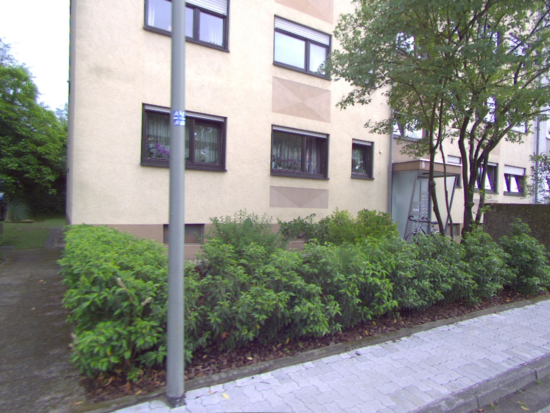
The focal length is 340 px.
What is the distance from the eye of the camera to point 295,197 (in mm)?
9217

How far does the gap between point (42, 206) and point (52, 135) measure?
476 centimetres

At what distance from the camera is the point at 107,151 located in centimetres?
659

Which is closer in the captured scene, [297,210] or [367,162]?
[297,210]

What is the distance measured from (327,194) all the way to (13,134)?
2389 centimetres

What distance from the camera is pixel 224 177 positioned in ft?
26.3

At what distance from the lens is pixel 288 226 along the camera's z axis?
309 inches

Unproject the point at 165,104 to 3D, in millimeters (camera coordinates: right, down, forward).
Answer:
(-740, -658, 2240)

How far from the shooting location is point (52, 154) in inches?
875

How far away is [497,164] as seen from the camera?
15.2 meters

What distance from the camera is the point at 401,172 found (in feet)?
37.0

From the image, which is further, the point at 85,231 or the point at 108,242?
the point at 85,231

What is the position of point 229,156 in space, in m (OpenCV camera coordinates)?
(-1.09, -1.14, 8.09)

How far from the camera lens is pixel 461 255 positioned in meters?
5.24

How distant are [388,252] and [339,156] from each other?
6.23 m

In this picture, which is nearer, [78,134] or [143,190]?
[78,134]

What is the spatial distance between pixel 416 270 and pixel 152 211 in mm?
5231

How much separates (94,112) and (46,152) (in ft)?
68.2

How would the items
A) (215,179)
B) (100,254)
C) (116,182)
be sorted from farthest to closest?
1. (215,179)
2. (116,182)
3. (100,254)

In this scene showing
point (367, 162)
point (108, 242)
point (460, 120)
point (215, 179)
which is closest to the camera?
point (108, 242)

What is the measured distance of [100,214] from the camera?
654 centimetres

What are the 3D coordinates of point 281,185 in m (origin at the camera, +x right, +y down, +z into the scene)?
(0.16, -0.54, 8.95)

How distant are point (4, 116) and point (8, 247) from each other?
63.4 ft
